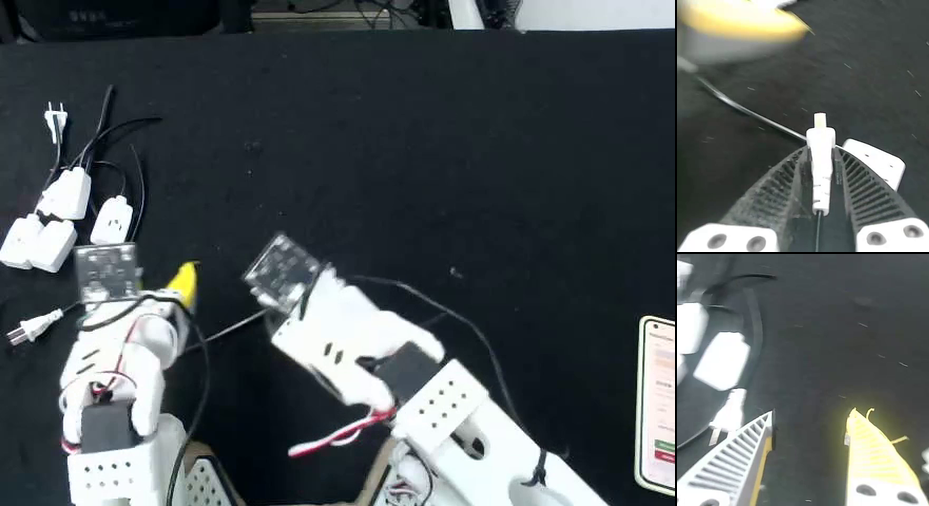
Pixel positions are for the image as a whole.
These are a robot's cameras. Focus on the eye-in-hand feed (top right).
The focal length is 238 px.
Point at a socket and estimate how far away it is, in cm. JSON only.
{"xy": [876, 160], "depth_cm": 19.1}
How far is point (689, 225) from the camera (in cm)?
17.1
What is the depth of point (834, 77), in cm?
22.3
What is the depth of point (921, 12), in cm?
26.3
